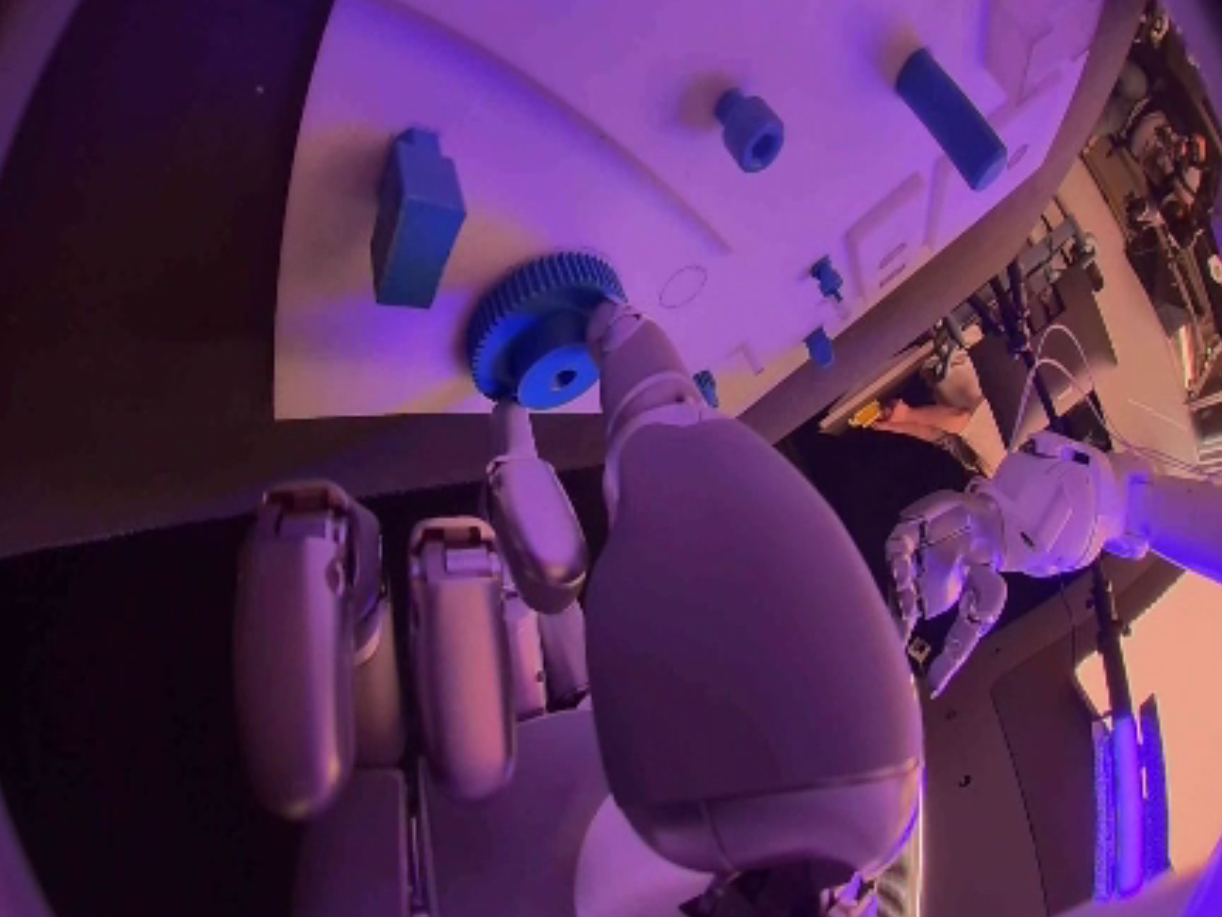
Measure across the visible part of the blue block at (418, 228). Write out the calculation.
True size ~ 3.1 cm
Endpoints: (407, 306), (432, 130)
Size in the image = sqrt((432 - 407)**2 + (306 - 130)**2) = 178 px
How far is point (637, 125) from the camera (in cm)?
7.1
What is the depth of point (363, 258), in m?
0.08
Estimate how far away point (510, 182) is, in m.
0.08
